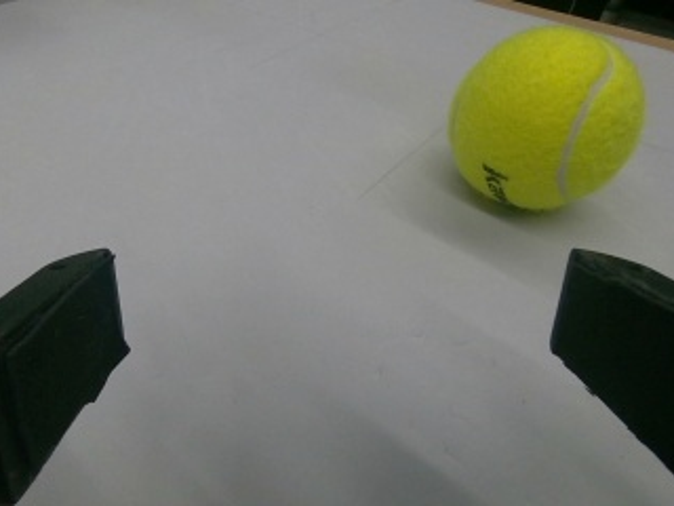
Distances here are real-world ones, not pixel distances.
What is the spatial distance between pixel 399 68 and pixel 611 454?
233 millimetres

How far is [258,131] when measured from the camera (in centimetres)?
22.1

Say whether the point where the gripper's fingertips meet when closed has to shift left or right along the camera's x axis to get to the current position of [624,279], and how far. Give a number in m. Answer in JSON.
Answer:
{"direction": "right", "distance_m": 0.049}

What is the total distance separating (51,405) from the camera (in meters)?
0.064

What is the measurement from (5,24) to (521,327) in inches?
14.07

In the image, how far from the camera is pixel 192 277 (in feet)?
0.505

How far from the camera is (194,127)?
8.64 inches

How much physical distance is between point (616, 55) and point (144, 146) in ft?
0.612

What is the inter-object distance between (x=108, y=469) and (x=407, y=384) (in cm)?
8.3

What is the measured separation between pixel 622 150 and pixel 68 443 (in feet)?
0.624

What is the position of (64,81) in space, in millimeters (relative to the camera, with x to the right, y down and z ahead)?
(-151, -95, 240)

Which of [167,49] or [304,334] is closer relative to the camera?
[304,334]

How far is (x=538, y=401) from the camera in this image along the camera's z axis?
0.447 ft

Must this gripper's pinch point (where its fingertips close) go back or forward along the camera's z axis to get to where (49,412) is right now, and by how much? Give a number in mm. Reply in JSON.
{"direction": "back", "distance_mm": 49}

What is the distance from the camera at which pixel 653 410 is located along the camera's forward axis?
0.252 ft

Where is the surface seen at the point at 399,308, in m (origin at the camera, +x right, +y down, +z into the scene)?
(0.020, 0.018, 0.154)

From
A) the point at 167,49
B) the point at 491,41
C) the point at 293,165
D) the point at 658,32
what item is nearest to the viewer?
the point at 293,165

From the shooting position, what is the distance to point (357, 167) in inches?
8.16

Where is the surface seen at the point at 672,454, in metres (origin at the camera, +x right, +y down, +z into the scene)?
(0.051, 0.031, 0.074)

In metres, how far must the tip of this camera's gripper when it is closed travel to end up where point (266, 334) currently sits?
0.040

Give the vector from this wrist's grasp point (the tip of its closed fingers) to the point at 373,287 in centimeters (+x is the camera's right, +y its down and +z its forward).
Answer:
(1.3, 0.6, 4.7)

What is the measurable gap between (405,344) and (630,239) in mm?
112

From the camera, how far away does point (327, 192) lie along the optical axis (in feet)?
0.634

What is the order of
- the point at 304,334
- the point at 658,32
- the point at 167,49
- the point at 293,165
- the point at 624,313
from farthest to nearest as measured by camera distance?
the point at 658,32 > the point at 167,49 > the point at 293,165 > the point at 304,334 > the point at 624,313

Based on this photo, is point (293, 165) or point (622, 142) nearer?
point (622, 142)

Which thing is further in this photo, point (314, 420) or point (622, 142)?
point (622, 142)

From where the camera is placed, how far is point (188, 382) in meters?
0.127
